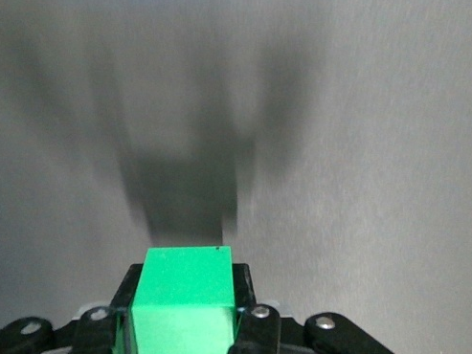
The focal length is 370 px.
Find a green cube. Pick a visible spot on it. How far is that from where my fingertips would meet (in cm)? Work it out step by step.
Where the fingertips would meet: at (190, 301), depth ≈ 16.4 cm
Green cube: at (186, 321), depth ≈ 11.9 cm
Forward = object depth - fingertip depth = 11.9 - 16.4 = -4.5 cm
Right of the fingertips ≈ 0.2 cm
Down from the fingertips ≈ -1.0 cm
Total distance = √(forward² + right² + down²) = √((-4.5)² + 0.2² + (-1.0)²) = 4.6 cm
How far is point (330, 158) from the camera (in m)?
0.158
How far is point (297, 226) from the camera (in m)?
0.172
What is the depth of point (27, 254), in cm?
19.7
